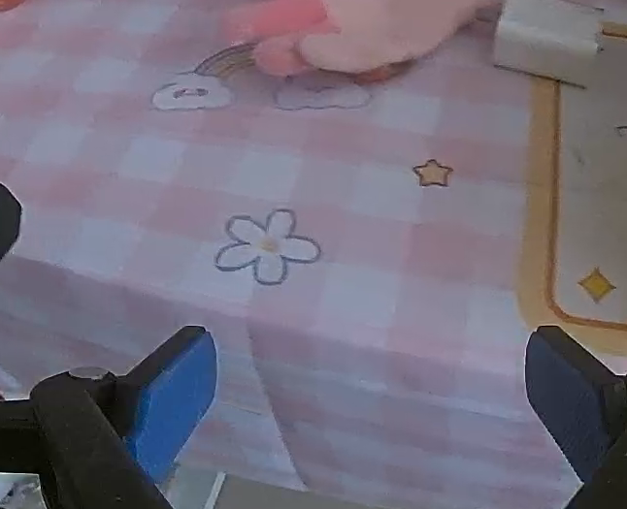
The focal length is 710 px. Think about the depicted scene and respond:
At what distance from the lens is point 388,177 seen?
1.014 ft

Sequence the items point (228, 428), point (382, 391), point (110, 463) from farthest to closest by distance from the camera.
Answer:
point (228, 428), point (382, 391), point (110, 463)

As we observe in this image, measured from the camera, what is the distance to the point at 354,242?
0.289 m

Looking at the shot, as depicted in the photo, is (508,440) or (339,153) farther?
(339,153)

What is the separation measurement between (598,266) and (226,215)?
0.153m

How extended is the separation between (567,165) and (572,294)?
70mm

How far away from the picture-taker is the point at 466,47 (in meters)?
0.362

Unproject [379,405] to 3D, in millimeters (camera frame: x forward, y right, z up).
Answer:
(284, 26, -60)

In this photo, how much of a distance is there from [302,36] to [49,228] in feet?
0.476

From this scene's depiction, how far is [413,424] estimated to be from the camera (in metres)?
0.289

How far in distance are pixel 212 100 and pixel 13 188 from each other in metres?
0.106

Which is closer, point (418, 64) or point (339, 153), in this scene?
point (339, 153)

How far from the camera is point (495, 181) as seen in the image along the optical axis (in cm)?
30.4

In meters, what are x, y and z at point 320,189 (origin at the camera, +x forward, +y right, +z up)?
(0.307, 0.003, 0.027)

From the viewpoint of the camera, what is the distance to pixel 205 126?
0.336 m

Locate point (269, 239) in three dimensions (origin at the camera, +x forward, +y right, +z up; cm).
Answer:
(29.2, -1.8, 0.6)

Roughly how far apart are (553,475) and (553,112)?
0.169 m

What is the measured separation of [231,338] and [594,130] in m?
0.191

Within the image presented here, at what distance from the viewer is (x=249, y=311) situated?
27.2 cm

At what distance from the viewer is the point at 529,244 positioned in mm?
282

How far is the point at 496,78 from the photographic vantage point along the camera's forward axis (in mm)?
347

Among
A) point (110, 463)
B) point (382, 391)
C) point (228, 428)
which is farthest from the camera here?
point (228, 428)
